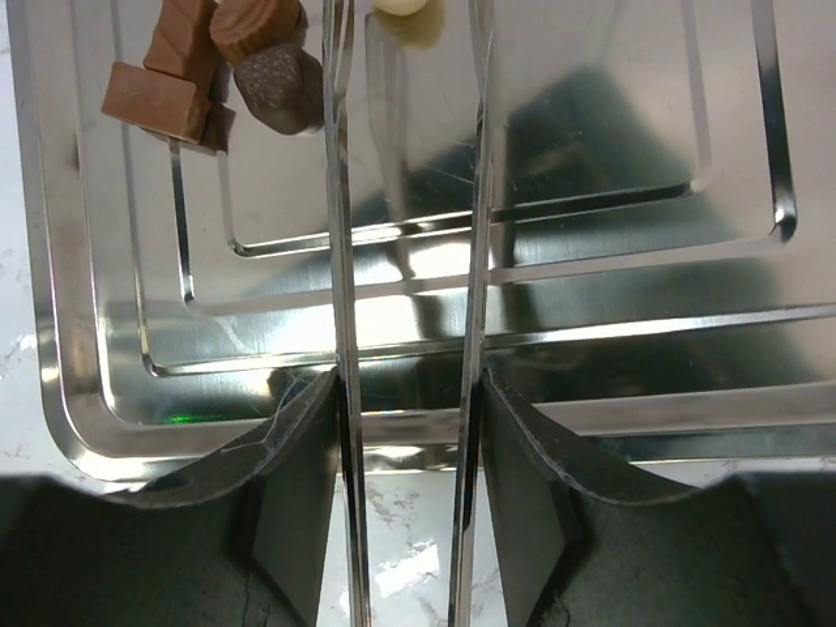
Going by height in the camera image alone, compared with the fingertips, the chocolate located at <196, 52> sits higher.
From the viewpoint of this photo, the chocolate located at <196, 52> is 0.193 meters away.
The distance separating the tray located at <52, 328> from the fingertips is 0.164 meters.
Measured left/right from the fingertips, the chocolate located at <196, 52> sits 0.081 meters left.
